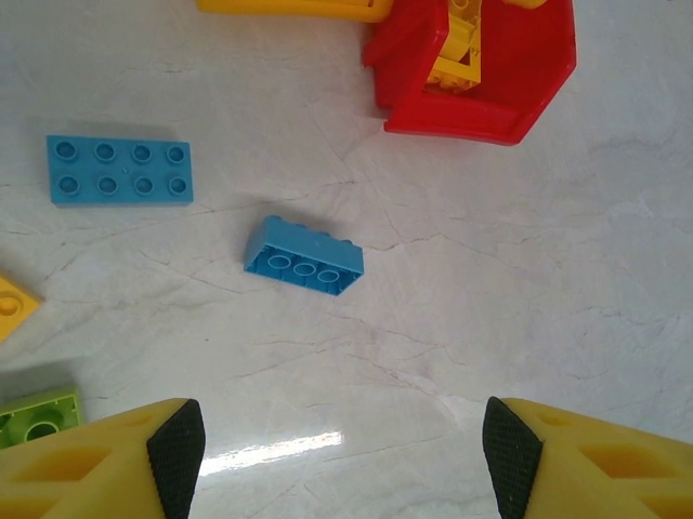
(1) the flat blue brick at <120, 169> how wide
Report lengths in cm. Leave out the unit.
Solution: 3.2
(2) How far apart, point to point, are the table at <541, 304> and the flat blue brick at <120, 169> in cm? Leave out the unit.
Solution: 34.5
(3) What's the distance to the flat blue brick at <120, 169> from the camera position in cm? Leave out the unit.
Solution: 20.6
(4) Estimate how far from the lens the table at <541, 304> is. Report lengths in cm. Leave out the unit.
Solution: 37.8
